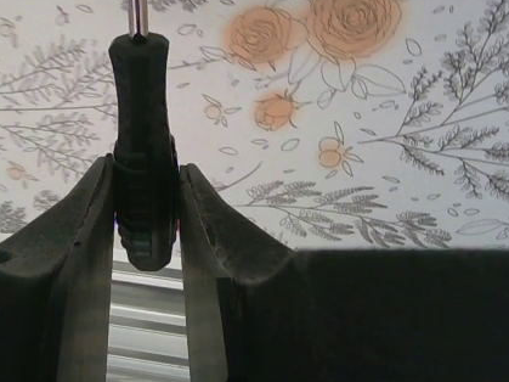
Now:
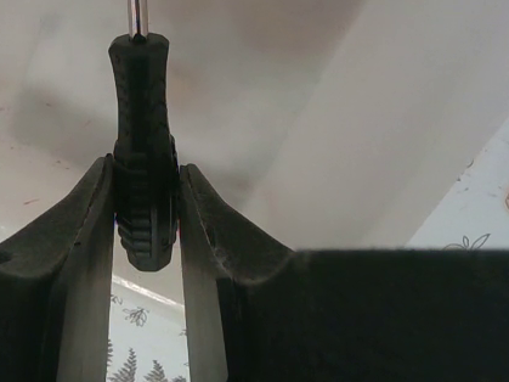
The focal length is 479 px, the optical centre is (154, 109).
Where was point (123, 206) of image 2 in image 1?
on the gripper
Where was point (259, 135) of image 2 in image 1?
out of view
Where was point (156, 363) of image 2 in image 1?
out of view
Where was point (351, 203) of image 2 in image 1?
out of view
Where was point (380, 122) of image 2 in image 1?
out of view
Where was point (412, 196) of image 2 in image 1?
out of view
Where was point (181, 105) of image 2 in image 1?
out of view
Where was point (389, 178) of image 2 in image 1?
out of view
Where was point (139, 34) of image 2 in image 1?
moved
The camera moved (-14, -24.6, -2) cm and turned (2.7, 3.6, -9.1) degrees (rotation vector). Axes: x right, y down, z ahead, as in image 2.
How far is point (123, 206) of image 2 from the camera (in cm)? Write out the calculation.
In image 1: it moves with the camera, so can't triangulate
Estimated depth ≈ 13.9 cm
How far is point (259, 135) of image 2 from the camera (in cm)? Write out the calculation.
In image 1: out of view, so can't triangulate
Estimated depth ≈ 17.9 cm
